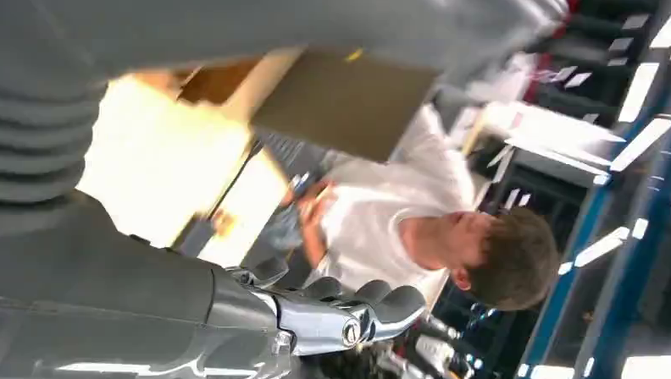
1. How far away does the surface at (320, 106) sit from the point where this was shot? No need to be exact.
483 mm
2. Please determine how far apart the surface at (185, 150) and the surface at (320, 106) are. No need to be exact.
187 mm
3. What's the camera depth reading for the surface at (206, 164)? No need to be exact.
524 mm
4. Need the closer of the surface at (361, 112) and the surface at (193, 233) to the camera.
the surface at (361, 112)
